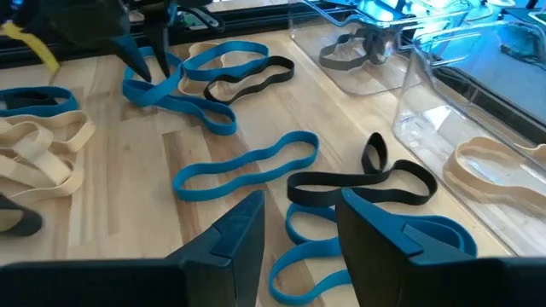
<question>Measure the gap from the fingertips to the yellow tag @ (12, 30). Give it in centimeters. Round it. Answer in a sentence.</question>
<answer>The distance separating the yellow tag @ (12, 30) from the fingertips is 30 cm.</answer>
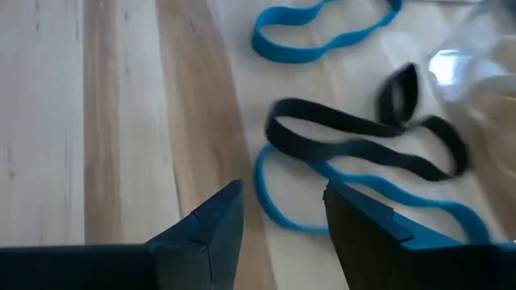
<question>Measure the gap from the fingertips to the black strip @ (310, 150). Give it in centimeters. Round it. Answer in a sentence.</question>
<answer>The distance separating the black strip @ (310, 150) from the fingertips is 5 cm.</answer>
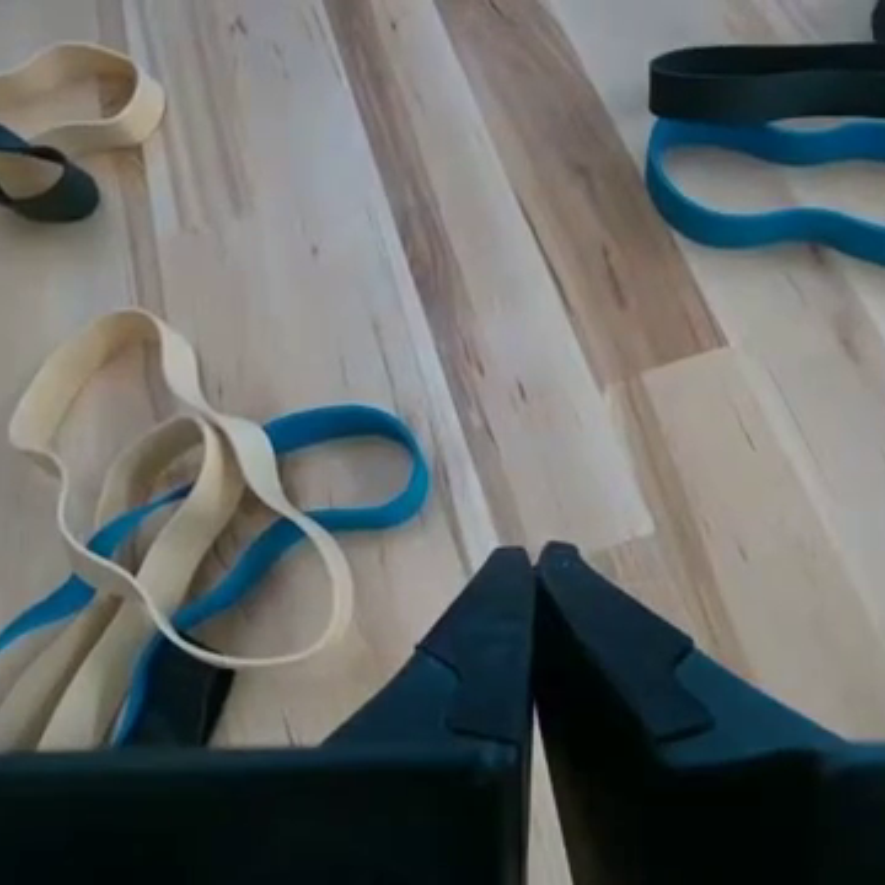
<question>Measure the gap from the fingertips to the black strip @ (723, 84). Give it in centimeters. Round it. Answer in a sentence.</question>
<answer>The distance separating the black strip @ (723, 84) from the fingertips is 22 cm.</answer>
